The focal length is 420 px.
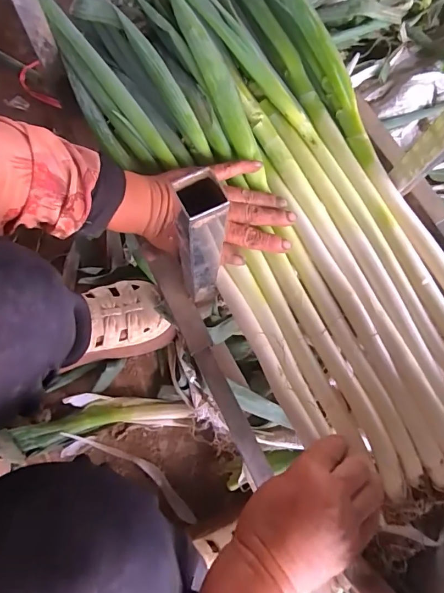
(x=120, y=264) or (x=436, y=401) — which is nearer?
(x=436, y=401)

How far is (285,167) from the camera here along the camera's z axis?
43.9 cm

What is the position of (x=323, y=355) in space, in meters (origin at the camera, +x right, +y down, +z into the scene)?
(0.097, 0.051, 0.420)

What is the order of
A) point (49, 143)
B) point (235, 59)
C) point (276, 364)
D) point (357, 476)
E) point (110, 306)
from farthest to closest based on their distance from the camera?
point (110, 306)
point (235, 59)
point (276, 364)
point (357, 476)
point (49, 143)

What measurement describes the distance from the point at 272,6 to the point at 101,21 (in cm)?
20.8

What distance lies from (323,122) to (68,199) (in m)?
0.30

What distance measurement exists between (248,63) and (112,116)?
0.17 meters

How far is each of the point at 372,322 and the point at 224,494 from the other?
1.051 ft

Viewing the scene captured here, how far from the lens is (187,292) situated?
431 mm

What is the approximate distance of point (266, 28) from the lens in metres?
0.47

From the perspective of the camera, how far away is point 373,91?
27.86 inches

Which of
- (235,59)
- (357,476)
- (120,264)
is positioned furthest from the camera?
(120,264)

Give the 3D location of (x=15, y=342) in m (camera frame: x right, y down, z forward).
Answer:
(-0.104, 0.020, 0.215)

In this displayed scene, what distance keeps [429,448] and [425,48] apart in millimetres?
708

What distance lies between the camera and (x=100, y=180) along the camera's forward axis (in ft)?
1.12

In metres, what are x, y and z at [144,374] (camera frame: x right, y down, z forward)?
(-0.115, 0.105, 0.636)

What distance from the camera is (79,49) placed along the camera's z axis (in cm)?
40.2

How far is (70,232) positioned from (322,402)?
0.907 ft

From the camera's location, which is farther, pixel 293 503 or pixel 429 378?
pixel 429 378

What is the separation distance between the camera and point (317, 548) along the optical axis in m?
0.32

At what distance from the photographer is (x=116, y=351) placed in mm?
615

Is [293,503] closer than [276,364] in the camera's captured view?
Yes

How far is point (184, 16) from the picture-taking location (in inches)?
15.71
